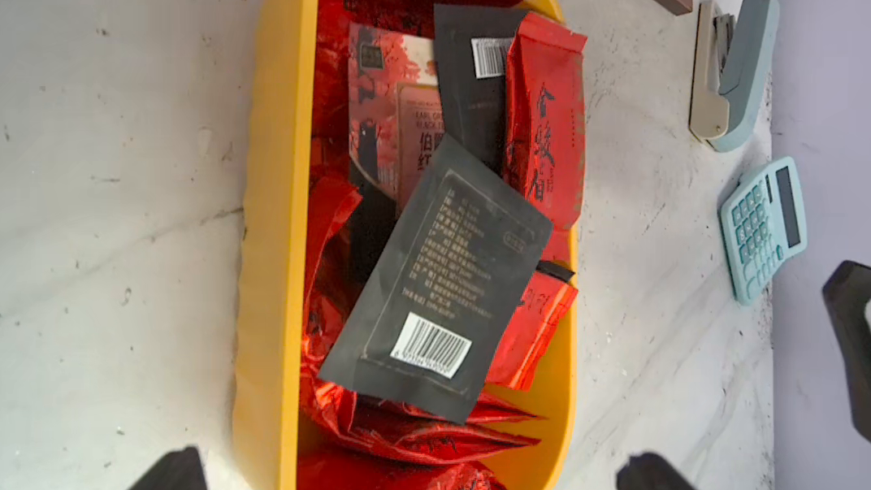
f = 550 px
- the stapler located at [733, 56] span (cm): 13.0
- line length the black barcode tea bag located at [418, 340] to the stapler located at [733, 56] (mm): 497
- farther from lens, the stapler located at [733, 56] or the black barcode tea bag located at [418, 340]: stapler
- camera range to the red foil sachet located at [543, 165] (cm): 24.3
